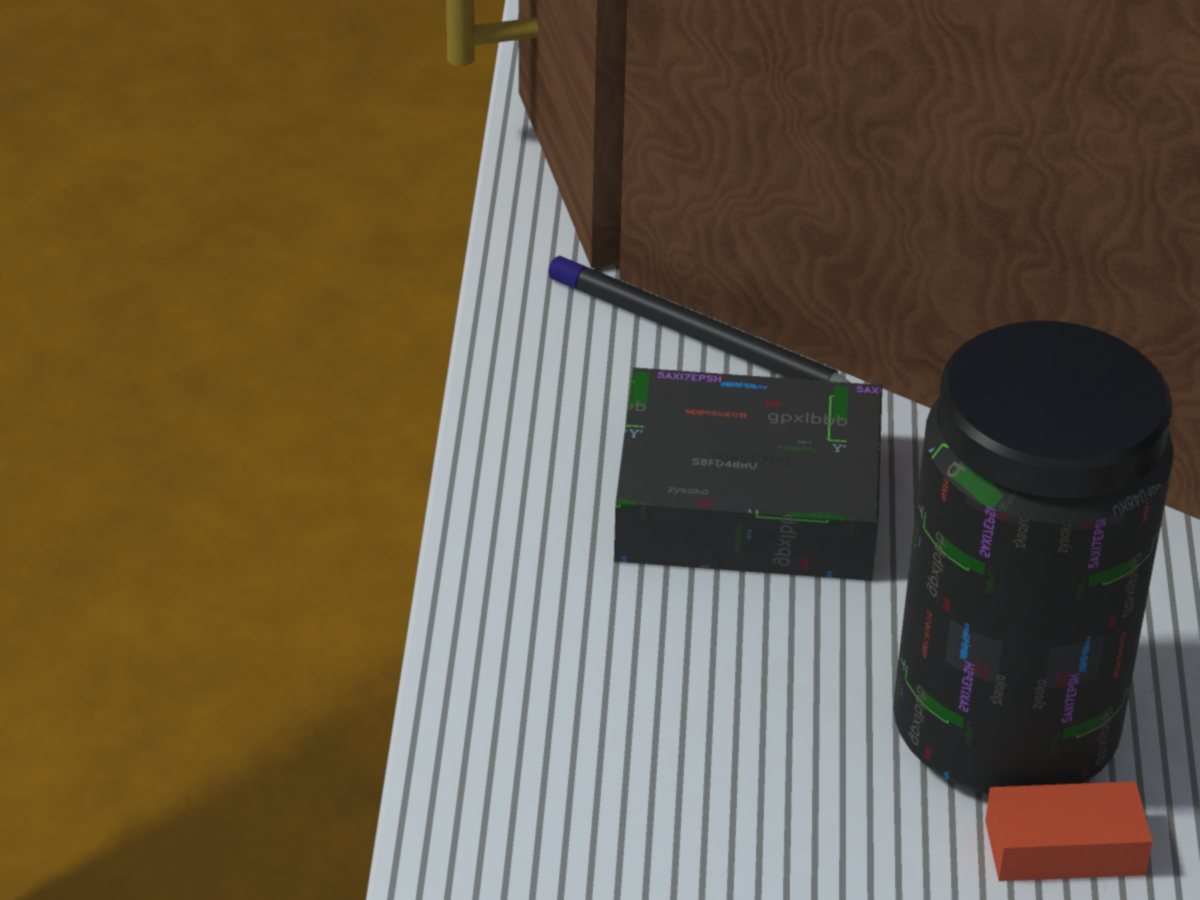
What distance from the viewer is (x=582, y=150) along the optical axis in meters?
1.147

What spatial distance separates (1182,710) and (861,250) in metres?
0.203

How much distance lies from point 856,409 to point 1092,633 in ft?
0.570

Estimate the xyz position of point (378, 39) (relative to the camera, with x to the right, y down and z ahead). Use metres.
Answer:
(-0.189, -0.350, 2.614)

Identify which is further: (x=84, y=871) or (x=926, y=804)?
(x=84, y=871)

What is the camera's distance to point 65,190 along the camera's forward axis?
2442 millimetres

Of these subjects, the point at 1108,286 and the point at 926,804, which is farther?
the point at 1108,286

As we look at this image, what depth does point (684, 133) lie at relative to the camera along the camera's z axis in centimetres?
110.2

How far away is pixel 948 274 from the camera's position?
106.9cm

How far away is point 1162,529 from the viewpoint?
1062mm

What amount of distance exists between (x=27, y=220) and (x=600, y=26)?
4.571 feet

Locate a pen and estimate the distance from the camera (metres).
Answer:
(689, 322), 1.131 metres

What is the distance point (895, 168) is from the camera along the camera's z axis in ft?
3.462

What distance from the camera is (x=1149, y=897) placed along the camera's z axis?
0.936 metres

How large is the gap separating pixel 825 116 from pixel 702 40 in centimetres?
5.2

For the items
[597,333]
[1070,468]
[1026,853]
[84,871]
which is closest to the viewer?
[1070,468]

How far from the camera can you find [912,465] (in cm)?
108.5

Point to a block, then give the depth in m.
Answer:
(1068, 831), 0.935 m

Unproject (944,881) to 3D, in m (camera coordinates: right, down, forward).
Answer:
(0.106, 0.132, 0.939)
